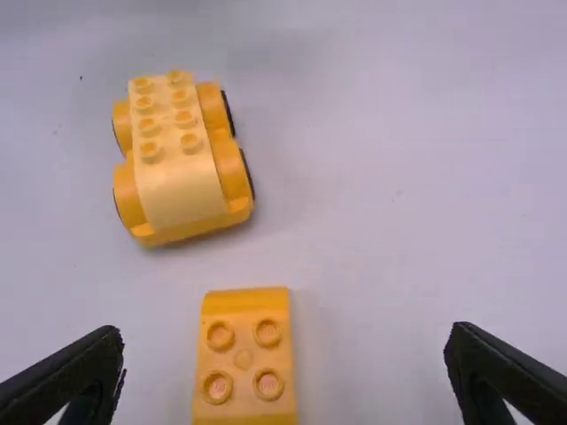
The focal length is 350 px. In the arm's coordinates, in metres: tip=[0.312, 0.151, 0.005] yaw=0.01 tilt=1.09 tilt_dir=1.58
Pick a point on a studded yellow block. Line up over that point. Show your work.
Studded yellow block: pixel (244, 363)
Going straight down, the gripper lands at: (288, 364)
Error right in the picture ≈ -0.014 m
Error up in the picture ≈ 0.000 m
Picture right, in the arm's axes = (cos(yaw), sin(yaw)) = (cos(0.01), sin(0.01)) = (1.000, 0.010)
Picture up, in the arm's axes = (-sin(yaw), cos(yaw)) = (-0.010, 1.000)
Move = error right × picture right + error up × picture up = -0.014 × (1.000, 0.010) + 0.000 × (-0.010, 1.000) = (-0.014, 0.000) m
Target = tip + move = (0.312, 0.151) + (-0.014, 0.000) = (0.298, 0.151) m
Length of the move = √((-0.014)² + 0.000²) = 0.014 m
Lined up to begin with (within 0.02 m)? 0.014 < 0.02, so yes
